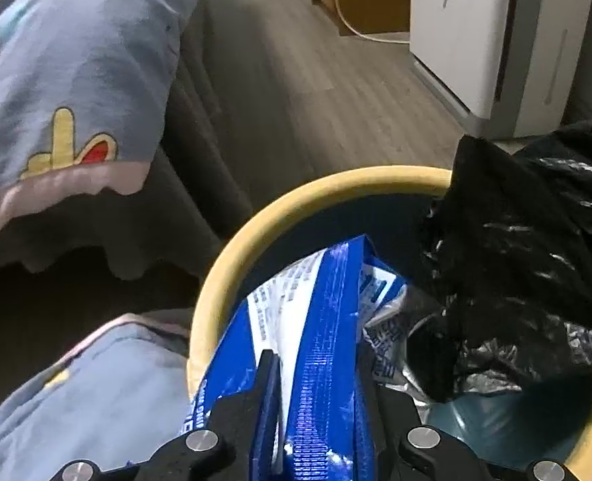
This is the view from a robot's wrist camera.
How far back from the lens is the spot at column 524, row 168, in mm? Approximately 147 millimeters.
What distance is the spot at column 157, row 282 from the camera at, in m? Approximately 0.586 meters.
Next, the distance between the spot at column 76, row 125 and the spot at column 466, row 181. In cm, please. Approximately 21.7 centimeters.
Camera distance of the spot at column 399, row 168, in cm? Approximately 29.7 centimeters.
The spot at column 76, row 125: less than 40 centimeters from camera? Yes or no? Yes.
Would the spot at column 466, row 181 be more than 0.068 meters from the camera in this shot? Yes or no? Yes.
